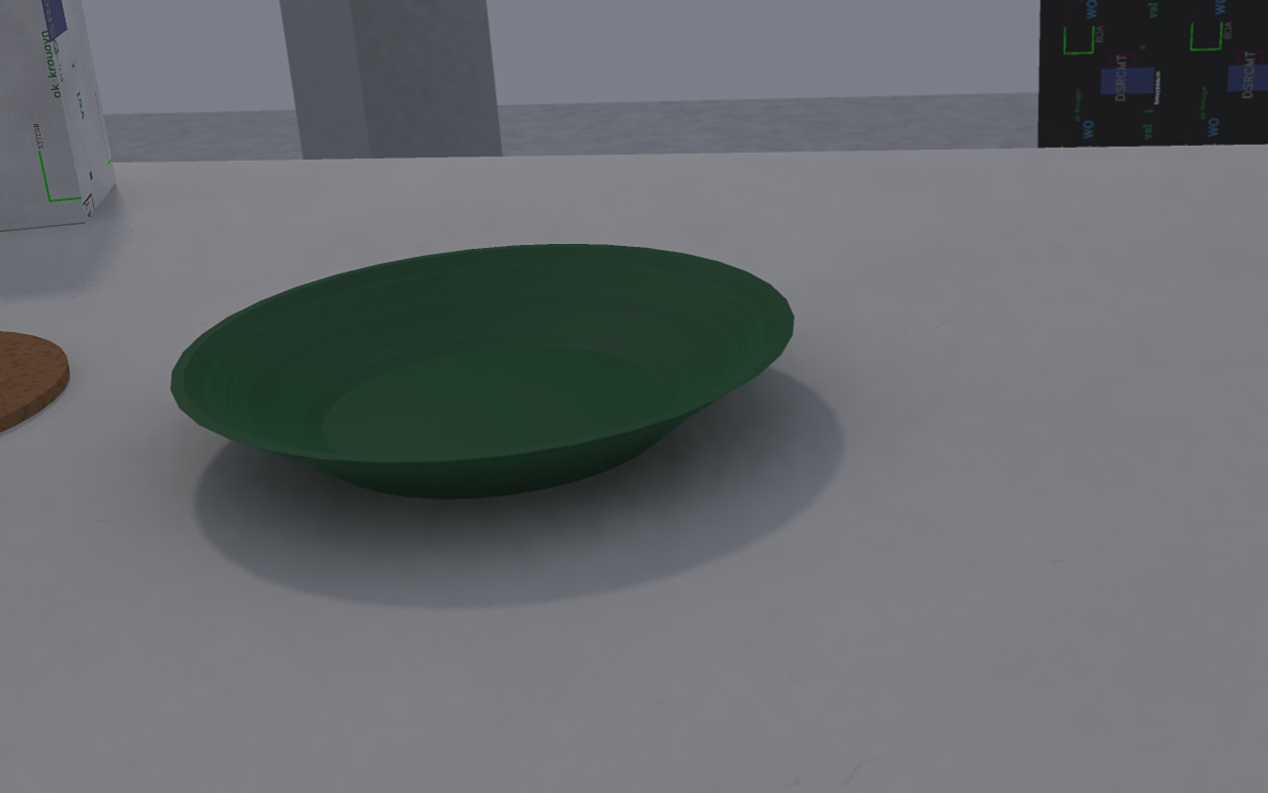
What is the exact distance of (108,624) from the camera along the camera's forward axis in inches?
13.34

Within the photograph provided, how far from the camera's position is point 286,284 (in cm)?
54.9

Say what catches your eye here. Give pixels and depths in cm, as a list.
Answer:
- plate (483, 365): 45.2 cm

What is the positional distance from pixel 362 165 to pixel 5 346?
23.1 centimetres

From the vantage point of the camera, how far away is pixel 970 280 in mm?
502

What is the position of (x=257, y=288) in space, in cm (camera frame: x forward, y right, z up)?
(54.7, -12.4, 3.6)

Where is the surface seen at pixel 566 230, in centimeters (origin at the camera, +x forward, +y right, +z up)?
(58.5, -2.4, 5.9)

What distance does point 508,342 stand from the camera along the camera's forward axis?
46.6 cm

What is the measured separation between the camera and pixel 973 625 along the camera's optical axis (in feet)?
1.03

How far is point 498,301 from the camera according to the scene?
476 mm

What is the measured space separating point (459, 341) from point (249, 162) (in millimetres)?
295

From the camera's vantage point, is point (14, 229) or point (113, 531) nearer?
point (113, 531)

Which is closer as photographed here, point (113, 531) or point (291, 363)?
point (113, 531)

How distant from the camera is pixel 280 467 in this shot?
408 mm

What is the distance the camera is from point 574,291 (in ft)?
1.55

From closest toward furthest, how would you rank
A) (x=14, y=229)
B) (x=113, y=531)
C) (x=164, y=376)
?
(x=113, y=531) → (x=164, y=376) → (x=14, y=229)

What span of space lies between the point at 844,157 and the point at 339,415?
294 millimetres

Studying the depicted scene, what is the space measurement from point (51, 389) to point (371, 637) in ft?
0.60
